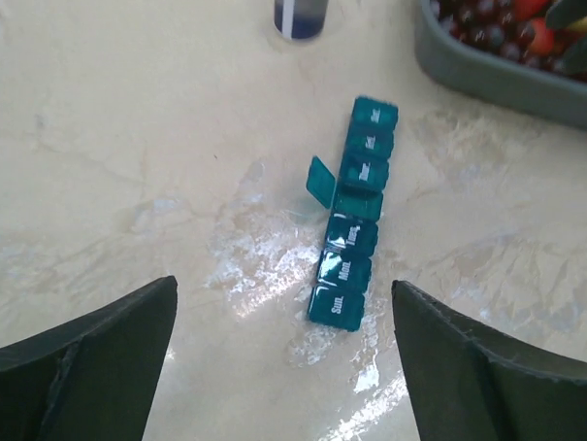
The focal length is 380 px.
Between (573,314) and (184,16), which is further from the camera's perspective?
(184,16)

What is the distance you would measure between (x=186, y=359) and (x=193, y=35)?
300 mm

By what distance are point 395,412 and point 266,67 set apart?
32.1 cm

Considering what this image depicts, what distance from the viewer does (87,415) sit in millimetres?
87

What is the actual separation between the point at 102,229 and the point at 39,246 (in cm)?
4.8

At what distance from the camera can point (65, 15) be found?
0.37 meters

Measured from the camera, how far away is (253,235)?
0.31 metres

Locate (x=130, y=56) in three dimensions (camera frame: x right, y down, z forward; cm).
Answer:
(-15.3, -15.4, 36.0)

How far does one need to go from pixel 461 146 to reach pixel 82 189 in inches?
13.30

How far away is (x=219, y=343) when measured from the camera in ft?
0.93

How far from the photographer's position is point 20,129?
0.33m

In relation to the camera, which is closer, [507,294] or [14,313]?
[14,313]

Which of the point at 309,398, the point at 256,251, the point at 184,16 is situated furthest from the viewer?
the point at 184,16

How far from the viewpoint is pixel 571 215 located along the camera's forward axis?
0.34 m

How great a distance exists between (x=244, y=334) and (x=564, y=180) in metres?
0.33

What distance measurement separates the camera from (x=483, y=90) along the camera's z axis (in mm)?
352

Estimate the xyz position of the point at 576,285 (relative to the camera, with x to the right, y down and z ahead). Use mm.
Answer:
(247, 56, 318)

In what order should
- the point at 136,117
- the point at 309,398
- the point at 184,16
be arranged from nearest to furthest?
1. the point at 309,398
2. the point at 136,117
3. the point at 184,16

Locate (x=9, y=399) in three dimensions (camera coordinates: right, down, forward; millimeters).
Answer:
(-48, 30, 64)

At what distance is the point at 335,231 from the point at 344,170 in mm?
54

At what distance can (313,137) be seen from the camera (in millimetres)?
345

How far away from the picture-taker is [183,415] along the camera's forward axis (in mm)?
265

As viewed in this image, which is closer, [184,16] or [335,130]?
[335,130]
